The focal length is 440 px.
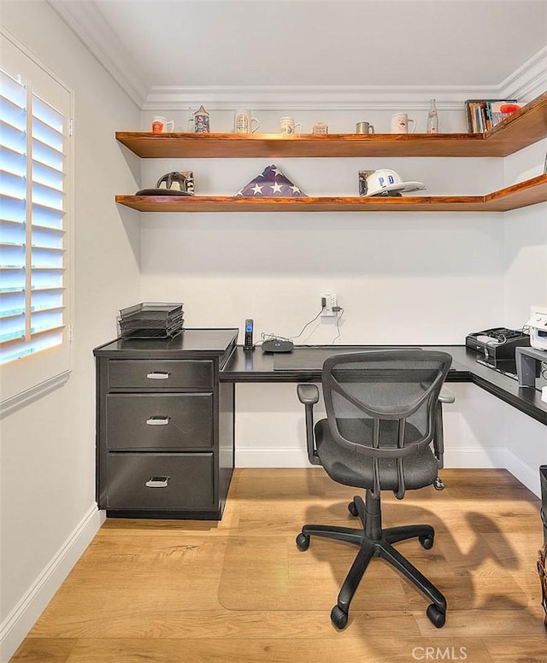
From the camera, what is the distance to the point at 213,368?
7.09 ft

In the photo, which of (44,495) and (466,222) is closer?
(44,495)

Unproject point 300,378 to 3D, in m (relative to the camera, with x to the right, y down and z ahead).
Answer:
(0.13, 0.22, 2.10)

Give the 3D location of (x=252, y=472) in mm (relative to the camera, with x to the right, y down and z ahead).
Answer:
(-138, 924, 2881)

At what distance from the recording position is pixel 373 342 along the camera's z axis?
113 inches

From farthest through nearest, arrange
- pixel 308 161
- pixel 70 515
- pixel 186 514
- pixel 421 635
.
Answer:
1. pixel 308 161
2. pixel 186 514
3. pixel 70 515
4. pixel 421 635

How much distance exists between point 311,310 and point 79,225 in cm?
146

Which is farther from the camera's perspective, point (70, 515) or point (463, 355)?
point (463, 355)

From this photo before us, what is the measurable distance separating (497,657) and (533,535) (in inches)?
33.5

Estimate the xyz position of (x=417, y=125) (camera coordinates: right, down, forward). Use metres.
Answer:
(0.91, -1.31, 2.78)

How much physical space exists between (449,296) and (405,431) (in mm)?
1399

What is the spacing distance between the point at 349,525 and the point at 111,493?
122cm

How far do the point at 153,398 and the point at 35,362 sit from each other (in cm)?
68

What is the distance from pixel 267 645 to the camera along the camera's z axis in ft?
5.02

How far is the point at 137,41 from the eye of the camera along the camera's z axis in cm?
218

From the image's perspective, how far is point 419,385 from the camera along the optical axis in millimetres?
1665

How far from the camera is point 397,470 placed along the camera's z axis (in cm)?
166

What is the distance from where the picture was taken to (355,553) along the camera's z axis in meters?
2.03

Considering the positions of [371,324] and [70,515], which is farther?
[371,324]

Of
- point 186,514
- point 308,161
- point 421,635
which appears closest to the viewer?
point 421,635

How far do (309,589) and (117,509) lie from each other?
106cm

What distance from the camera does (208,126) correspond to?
2.58 m

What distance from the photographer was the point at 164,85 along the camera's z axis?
2674mm
